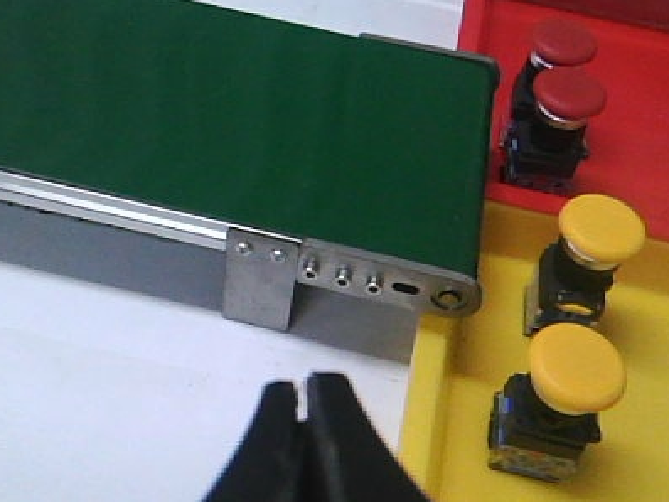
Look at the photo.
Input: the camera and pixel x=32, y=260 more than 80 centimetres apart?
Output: No.
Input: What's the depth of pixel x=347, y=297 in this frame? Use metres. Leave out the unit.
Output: 0.429
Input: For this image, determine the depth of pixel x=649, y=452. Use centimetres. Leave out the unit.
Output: 39.3
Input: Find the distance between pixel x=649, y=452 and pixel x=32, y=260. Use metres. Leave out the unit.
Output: 0.311
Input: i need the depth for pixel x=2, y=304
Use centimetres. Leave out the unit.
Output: 40.1
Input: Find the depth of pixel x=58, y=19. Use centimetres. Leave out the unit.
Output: 42.9
